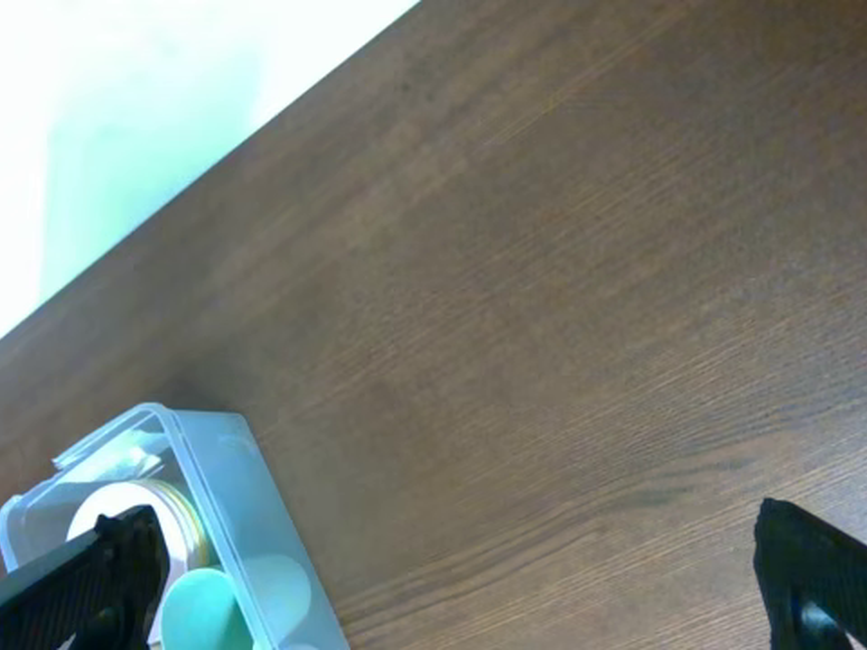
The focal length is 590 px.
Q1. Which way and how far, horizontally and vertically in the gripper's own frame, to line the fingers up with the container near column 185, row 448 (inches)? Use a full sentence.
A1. In the end effector's frame, pointing the fingers straight at the container near column 185, row 448 calls for a shift of 7.1 in left and 6.8 in down.

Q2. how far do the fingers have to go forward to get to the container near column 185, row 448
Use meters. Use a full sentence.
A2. Projected onto the approach axis, the distance from the fingertips to the container near column 185, row 448 comes to 0.253 m.

